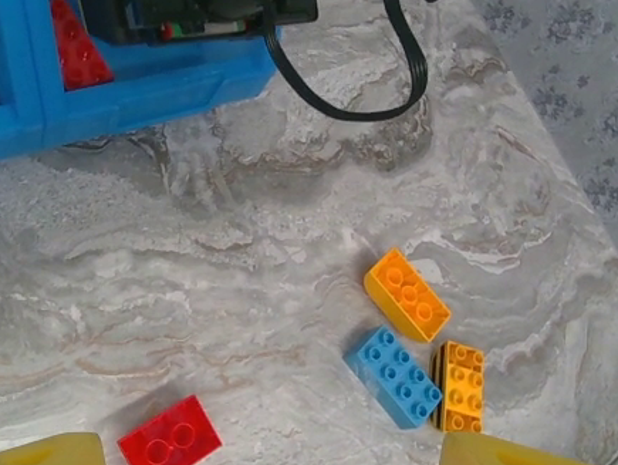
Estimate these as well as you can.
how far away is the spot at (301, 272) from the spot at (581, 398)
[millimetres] roughly 264 millimetres
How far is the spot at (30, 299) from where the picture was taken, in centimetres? The spot at (30, 299) sits about 29.7 centimetres away.
